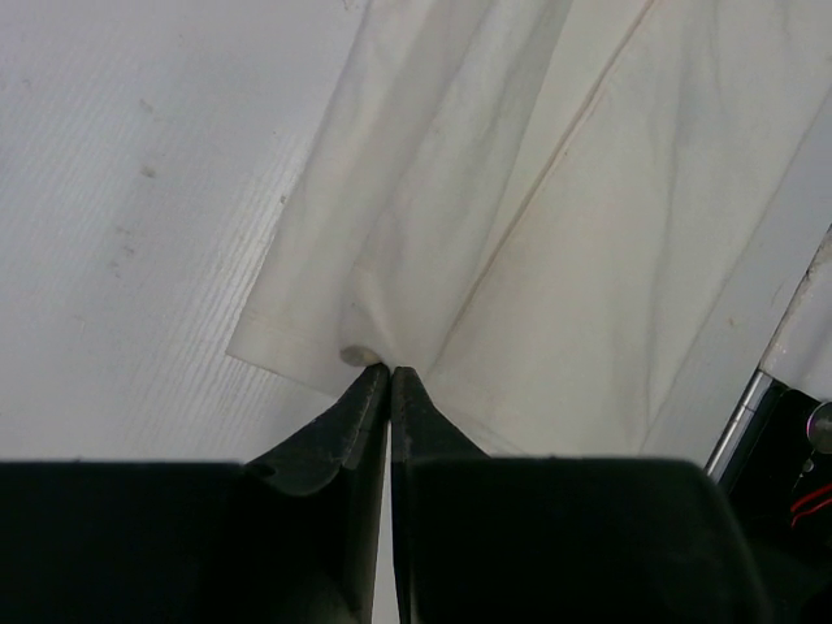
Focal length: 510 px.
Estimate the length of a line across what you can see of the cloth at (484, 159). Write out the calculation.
True size ≈ 22.6 cm
Endpoints: (333, 97), (734, 262)
Size in pixels = √((734 − 333)² + (262 − 97)²) = 434 px
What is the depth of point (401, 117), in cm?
24.4
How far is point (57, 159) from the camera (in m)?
0.231
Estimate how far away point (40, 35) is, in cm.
22.6
